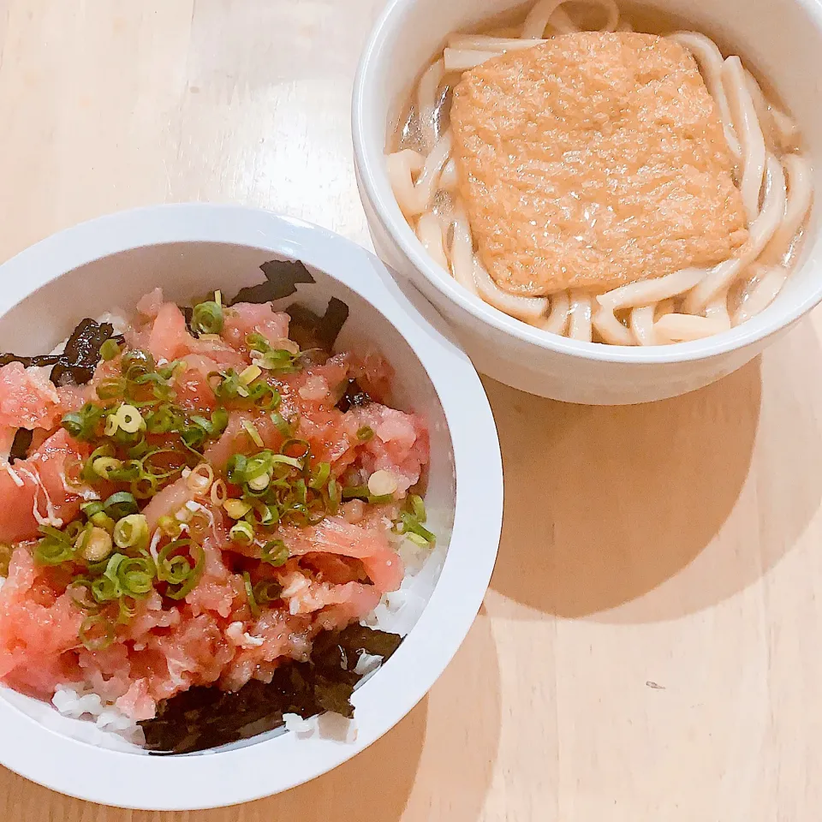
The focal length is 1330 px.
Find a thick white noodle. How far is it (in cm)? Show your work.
Location: (746, 134)
Opposite edges: (734, 57), (754, 217)
Size in pixels = sqrt((754 - 734)^2 + (217 - 57)^2) = 161 px
Actual size: about 4.9 cm
Depth = focal length * actual size / size in pixels = 1330 * 4.9 / 161 = 40.5 cm
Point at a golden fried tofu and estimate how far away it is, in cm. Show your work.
Location: (595, 163)
Opposite edges: (454, 133), (739, 197)
Size in pixels = sqrt((739 - 454)^2 + (197 - 133)^2) = 292 px
Actual size: about 8.6 cm
Depth = focal length * actual size / size in pixels = 1330 * 8.6 / 292 = 39.2 cm
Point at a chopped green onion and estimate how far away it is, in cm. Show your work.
Location: (191, 576)
Opposite edges: (176, 598), (205, 551)
Size in pixels = sqrt((205 - 176)^2 + (598 - 551)^2) = 55 px
Actual size: about 1.4 cm
Depth = focal length * actual size / size in pixels = 1330 * 1.4 / 55 = 33.9 cm
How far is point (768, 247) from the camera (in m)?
0.400
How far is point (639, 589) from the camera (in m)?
0.416
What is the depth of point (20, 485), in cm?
34.7
